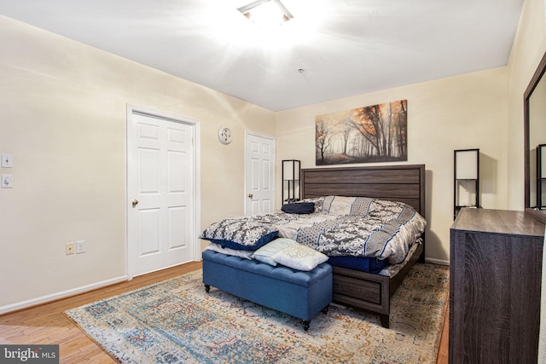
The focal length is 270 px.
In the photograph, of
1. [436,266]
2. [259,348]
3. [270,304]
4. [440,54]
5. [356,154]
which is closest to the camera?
[259,348]

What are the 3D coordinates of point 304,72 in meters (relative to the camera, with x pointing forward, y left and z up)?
(3.34, -0.39, 1.36)

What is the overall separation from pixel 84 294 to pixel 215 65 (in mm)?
2773

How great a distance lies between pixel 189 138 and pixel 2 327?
2.55 metres

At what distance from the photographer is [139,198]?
3.16m

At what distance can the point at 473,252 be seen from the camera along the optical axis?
3.52ft

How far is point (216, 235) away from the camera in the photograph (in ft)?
8.43

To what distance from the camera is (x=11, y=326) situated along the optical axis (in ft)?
6.72

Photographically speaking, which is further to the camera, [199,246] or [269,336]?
[199,246]

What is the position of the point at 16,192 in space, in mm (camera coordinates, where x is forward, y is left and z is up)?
(2293, 2197, -88)

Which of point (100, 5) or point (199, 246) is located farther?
point (199, 246)

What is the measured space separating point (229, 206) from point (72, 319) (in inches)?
93.6

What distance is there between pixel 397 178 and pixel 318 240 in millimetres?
2027

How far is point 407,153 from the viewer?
379 cm

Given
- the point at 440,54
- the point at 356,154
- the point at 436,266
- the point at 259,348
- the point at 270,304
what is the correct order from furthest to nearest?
the point at 356,154
the point at 436,266
the point at 440,54
the point at 270,304
the point at 259,348

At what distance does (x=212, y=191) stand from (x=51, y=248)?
6.34 ft

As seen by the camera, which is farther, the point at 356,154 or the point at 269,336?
the point at 356,154

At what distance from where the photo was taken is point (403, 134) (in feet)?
12.5

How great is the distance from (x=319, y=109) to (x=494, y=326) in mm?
4000

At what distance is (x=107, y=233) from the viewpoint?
9.37 feet

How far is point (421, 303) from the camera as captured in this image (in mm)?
2391

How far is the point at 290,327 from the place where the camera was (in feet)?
6.57

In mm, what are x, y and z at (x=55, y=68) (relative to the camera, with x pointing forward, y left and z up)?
(2502, 2030, 1061)
